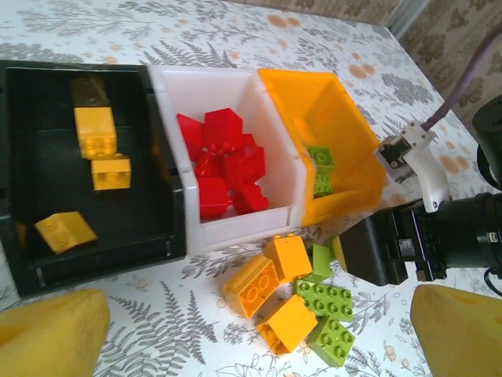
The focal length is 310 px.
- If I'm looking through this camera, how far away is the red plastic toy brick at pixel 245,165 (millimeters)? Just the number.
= 306
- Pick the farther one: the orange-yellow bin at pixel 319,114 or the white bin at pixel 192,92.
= orange-yellow bin
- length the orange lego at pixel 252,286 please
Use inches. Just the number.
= 2.1
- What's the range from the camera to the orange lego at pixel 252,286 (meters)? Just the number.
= 0.271
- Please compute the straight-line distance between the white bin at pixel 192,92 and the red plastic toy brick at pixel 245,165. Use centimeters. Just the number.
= 10.1
